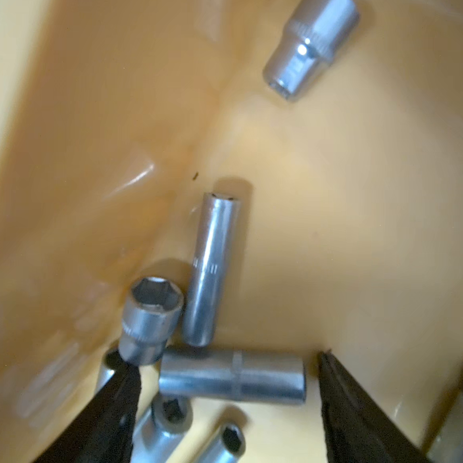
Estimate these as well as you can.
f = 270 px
**If you push the short hex socket at (x=152, y=321) toward the centre of the photo, on which side of it are you, right or left?
(A) right
(B) left**
(B)

**Sweeping your eyes across the image from left to right, which do you reach first, the short hex socket at (x=152, y=321) or the long socket at (x=232, y=376)?
(A) the short hex socket
(B) the long socket**
(A)

